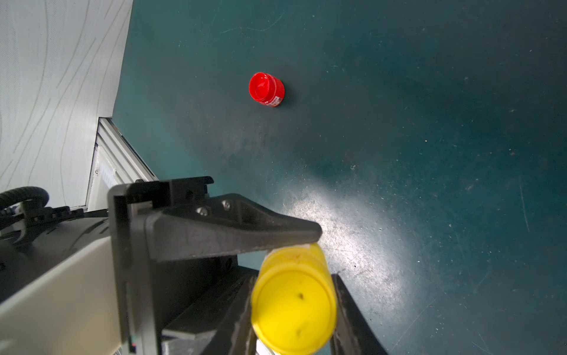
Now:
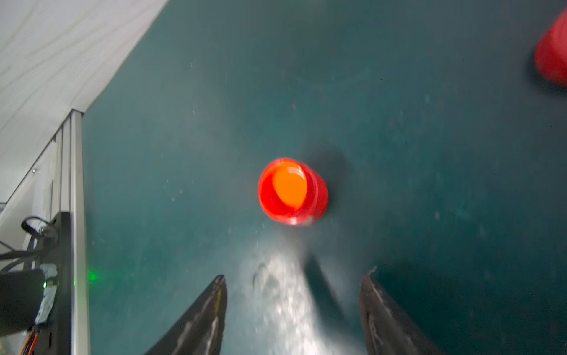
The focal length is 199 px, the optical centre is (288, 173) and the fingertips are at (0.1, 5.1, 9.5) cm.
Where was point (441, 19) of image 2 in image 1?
out of view
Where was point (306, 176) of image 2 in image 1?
[269, 78]
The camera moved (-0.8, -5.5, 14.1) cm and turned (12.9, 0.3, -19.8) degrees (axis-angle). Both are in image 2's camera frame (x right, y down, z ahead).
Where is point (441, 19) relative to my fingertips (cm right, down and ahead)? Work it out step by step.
Same point in image 1: out of view, so can't triangulate
Depth ≈ 12.7 cm
Right of the camera ≈ 9.8 cm
Down from the camera ≈ -9.2 cm
From the fingertips = (right, down, depth) − fingertips = (9.8, -9.2, 12.7) − (0.1, 5.1, 9.5) = (9.7, -14.3, 3.2) cm
Between the fingers? no
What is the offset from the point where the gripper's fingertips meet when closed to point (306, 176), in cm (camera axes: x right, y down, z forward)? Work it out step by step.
Same point in image 1: (269, 78)
Lens distortion: small, but non-square pixels can throw off triangulation
Depth ≈ 10.4 cm
Right of the camera = (x − centre x) × depth ÷ focal length = (306 − 288) × 10.4 ÷ 199 = 0.9 cm
Down from the camera = (y − centre y) × depth ÷ focal length = (176 − 173) × 10.4 ÷ 199 = 0.2 cm
From the fingertips = (right, down, depth) − fingertips = (0.9, 0.2, 10.4) − (0.1, 5.1, 9.5) = (0.8, -4.9, 0.9) cm
Between the fingers? no
